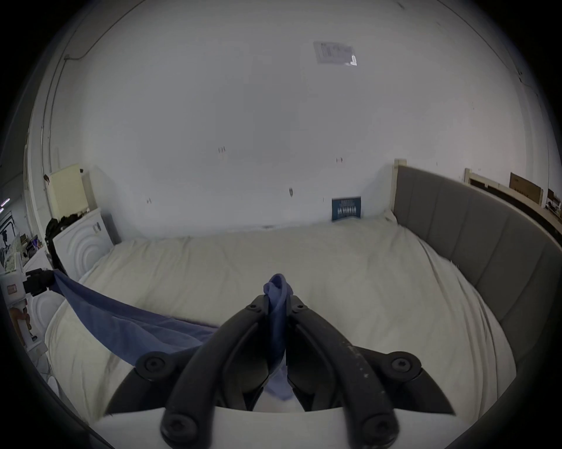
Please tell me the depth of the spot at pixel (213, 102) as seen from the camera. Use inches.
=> The spot at pixel (213, 102) sits 26.7in from the camera.
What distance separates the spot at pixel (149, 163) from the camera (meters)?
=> The depth of the spot at pixel (149, 163) is 0.815m.
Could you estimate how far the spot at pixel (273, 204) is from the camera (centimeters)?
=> From the viewpoint of this photo, the spot at pixel (273, 204) is 91.7cm away.
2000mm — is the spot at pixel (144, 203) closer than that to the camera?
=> Yep.
